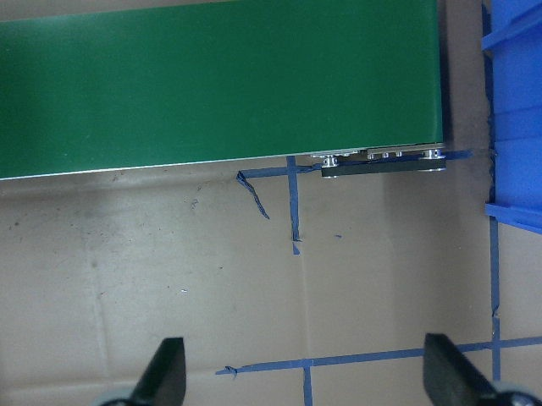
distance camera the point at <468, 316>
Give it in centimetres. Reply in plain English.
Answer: That's 48.4 cm.
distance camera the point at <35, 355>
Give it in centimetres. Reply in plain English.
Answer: That's 48.2 cm.
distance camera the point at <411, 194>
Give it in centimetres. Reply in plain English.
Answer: That's 46.8 cm.
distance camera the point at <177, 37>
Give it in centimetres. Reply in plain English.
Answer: That's 38.0 cm.
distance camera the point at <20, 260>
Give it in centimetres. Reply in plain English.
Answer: That's 47.0 cm.
